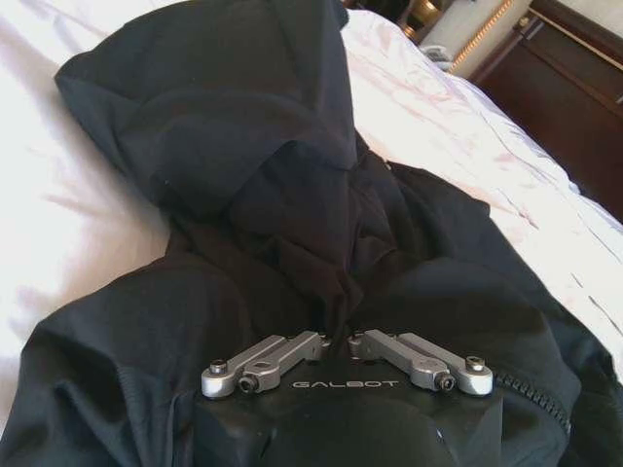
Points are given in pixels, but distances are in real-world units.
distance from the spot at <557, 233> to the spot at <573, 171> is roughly 4.0 ft
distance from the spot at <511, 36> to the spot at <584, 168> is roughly 2.9 ft
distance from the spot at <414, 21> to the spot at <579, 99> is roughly 3.7 ft
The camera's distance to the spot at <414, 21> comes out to 7.9 ft.
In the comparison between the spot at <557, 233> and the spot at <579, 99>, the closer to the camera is the spot at <557, 233>.
